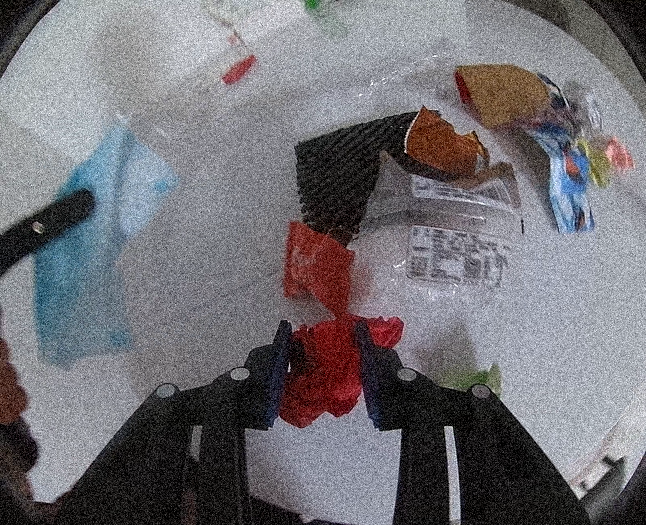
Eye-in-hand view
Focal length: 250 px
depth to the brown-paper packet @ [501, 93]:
12.0 centimetres
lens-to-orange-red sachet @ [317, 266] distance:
14.0 centimetres
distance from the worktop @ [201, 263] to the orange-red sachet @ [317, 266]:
14.3 centimetres
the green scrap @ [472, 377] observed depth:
10.8 centimetres
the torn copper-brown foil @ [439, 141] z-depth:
14.1 centimetres
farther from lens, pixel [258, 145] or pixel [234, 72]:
pixel [234, 72]
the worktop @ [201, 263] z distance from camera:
22.4 centimetres
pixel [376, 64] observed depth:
23.2 centimetres
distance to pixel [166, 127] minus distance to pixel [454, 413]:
34.4 centimetres
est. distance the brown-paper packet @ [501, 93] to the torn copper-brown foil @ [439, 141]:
8.1 centimetres
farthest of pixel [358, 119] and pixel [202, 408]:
pixel [358, 119]
